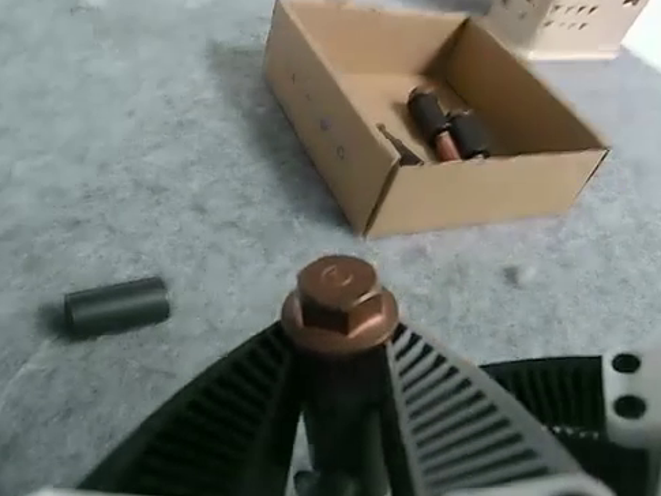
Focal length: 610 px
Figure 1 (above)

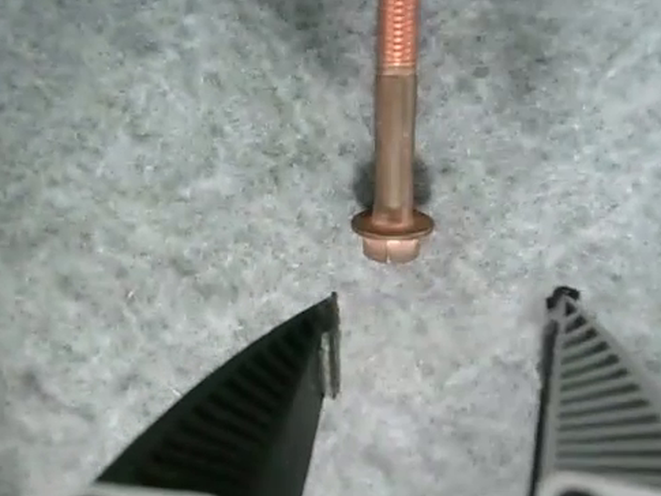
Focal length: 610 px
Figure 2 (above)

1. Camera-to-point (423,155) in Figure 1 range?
~372 mm
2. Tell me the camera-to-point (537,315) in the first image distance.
~304 mm
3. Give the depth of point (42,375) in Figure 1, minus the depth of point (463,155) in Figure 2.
68 mm
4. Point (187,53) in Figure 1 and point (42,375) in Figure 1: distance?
~232 mm
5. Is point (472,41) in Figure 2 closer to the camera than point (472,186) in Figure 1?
Yes
